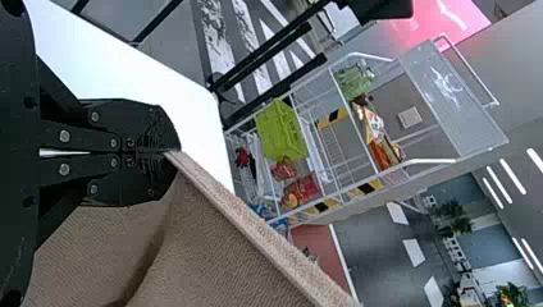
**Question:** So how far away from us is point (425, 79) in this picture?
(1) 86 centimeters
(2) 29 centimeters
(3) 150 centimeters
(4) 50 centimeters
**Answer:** (3)

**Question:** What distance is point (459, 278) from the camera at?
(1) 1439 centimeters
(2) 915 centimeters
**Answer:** (2)

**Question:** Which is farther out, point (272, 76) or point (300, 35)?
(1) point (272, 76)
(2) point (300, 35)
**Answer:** (1)

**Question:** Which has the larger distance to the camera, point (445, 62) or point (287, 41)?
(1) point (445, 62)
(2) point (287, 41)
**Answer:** (2)

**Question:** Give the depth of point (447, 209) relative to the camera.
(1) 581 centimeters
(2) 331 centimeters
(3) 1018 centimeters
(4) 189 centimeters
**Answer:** (3)

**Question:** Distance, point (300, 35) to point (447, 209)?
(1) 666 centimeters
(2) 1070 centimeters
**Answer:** (2)

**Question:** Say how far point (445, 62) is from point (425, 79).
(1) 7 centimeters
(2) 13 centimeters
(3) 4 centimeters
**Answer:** (2)

